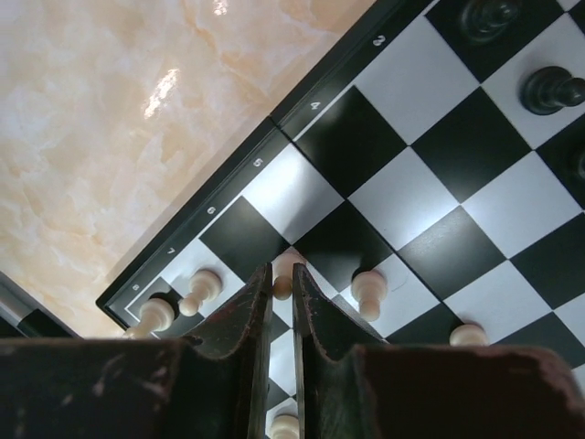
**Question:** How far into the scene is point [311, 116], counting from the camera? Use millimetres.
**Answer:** 141 mm

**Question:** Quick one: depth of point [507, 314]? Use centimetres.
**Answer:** 15.4 cm

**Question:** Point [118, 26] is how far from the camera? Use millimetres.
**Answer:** 156 mm

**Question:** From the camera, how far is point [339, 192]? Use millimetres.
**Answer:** 149 mm

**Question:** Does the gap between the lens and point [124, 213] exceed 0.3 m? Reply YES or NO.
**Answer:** NO

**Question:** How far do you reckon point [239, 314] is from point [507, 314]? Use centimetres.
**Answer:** 12.6 cm

